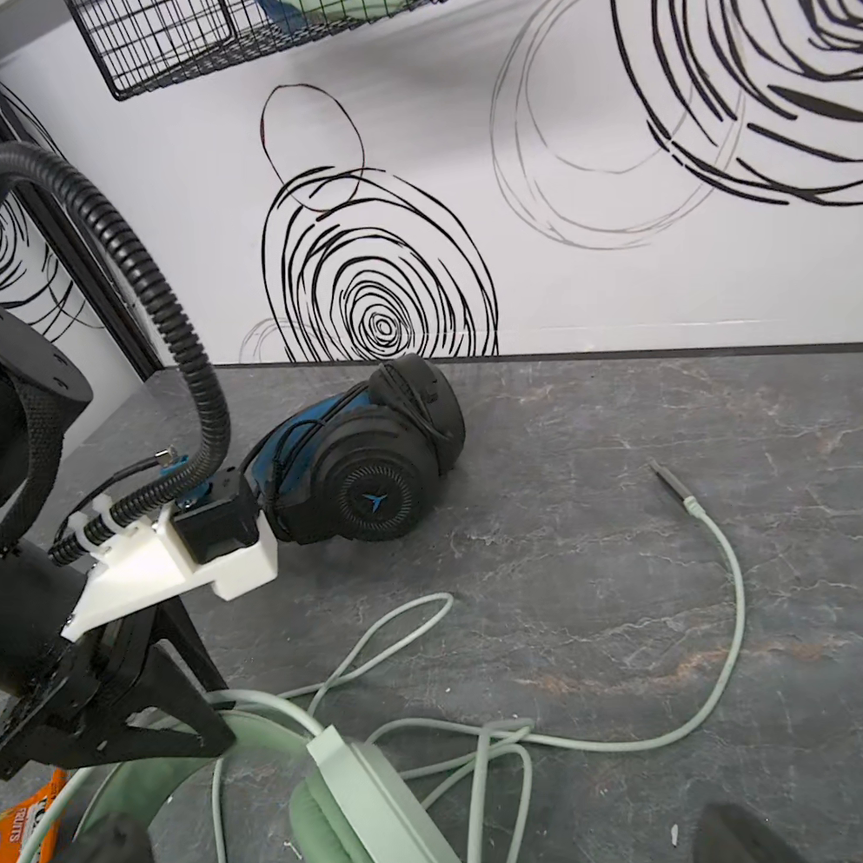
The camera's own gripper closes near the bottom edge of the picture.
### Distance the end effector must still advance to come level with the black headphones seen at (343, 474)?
32.7cm

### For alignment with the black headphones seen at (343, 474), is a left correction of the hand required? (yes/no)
yes

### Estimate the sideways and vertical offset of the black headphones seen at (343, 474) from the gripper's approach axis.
left 5.2cm / down 8.8cm

